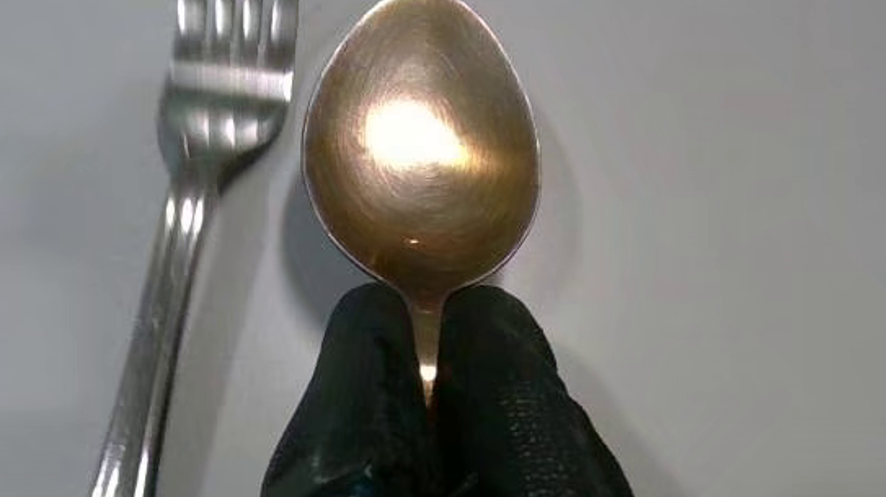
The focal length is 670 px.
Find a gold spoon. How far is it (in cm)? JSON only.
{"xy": [420, 145], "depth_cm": 11.4}
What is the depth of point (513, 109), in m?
0.12
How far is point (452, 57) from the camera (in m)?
0.12
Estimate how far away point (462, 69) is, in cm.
11.6
